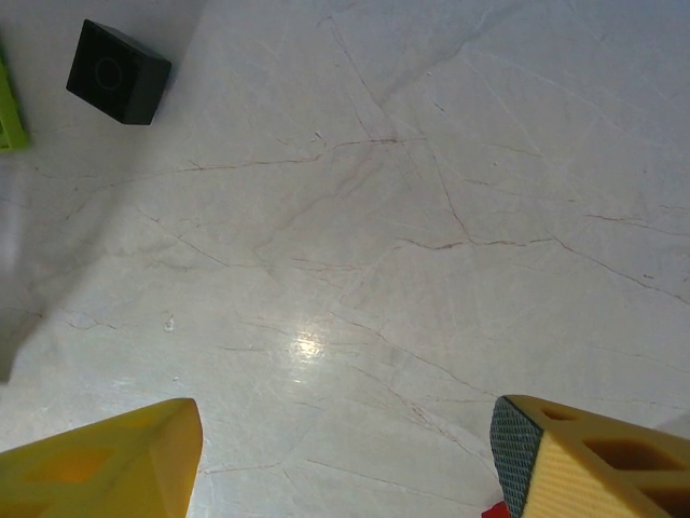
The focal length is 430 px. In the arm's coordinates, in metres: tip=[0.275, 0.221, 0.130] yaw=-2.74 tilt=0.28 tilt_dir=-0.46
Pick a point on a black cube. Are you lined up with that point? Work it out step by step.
Black cube: pixel (119, 76)
Going straight down, the gripper lands at: (390, 274)
Error right in the picture ≈ -0.115 m
Error up in the picture ≈ 0.091 m
Picture right, in the arm's axes = (cos(yaw), sin(yaw)) = (cos(-2.74), sin(-2.74)) = (-0.920, -0.391)
Picture up, in the arm's axes = (-sin(yaw), cos(yaw)) = (0.391, -0.920)
Move = error right × picture right + error up × picture up = -0.115 × (-0.920, -0.391) + 0.091 × (0.391, -0.920) = (0.141, -0.039) m
Goal = tip + move = (0.275, 0.221) + (0.141, -0.039) = (0.416, 0.182) m
Length of the move = √(0.141² + (-0.039)²) = 0.146 m
Lined up (within 0.02 m)? 0.146 ≥ 0.02, so no
